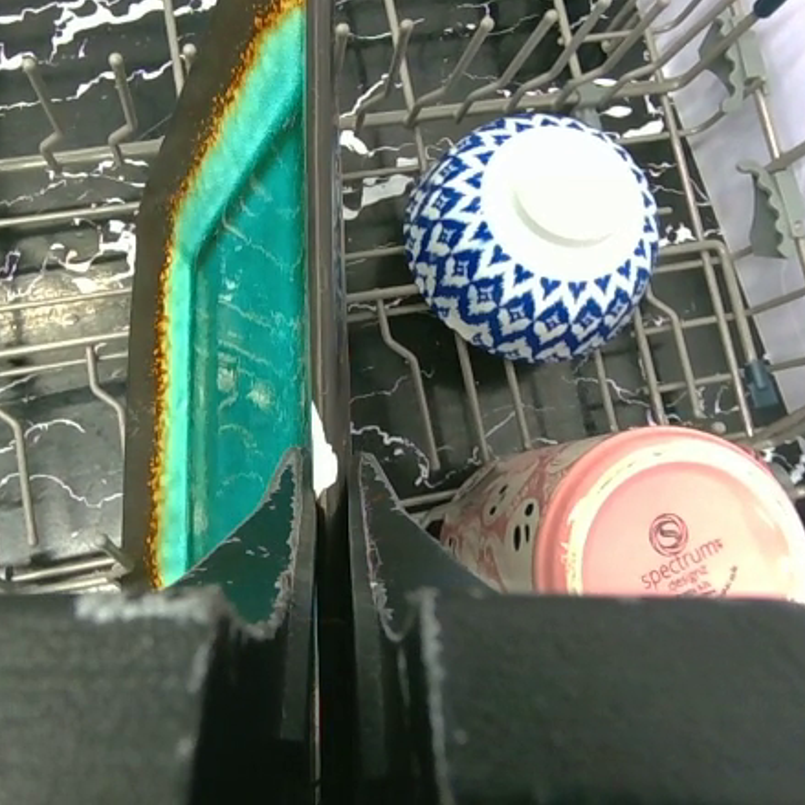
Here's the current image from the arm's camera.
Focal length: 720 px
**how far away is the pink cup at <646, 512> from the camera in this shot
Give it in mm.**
Estimated at 205 millimeters.

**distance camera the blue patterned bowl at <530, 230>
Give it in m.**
Close to 0.286 meters.

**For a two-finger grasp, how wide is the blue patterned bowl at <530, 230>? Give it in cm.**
I'd say 10.7 centimeters.

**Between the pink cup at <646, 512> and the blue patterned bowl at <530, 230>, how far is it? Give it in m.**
It comes to 0.127 meters.

